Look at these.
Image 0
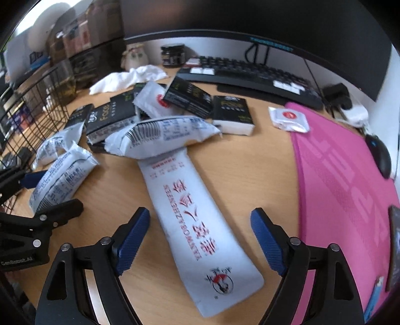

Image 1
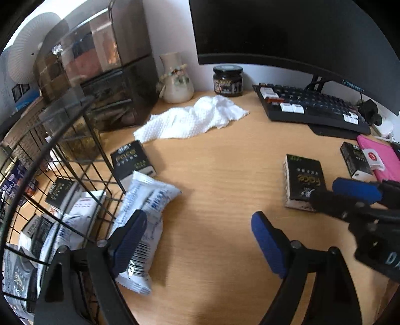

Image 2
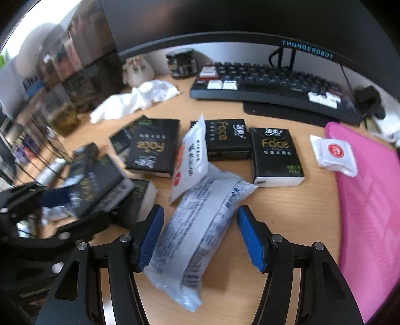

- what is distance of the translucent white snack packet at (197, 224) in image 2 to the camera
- 9.9 centimetres.
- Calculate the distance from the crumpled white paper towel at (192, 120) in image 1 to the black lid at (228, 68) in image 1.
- 16.9 centimetres.
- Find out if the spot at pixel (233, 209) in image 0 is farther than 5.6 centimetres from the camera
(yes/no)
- Yes.
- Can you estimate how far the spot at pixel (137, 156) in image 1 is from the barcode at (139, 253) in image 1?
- 11.8 centimetres.
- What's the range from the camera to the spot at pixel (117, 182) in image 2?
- 11.1 centimetres.
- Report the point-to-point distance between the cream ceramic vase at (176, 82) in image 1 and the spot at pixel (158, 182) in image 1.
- 22.5 centimetres.
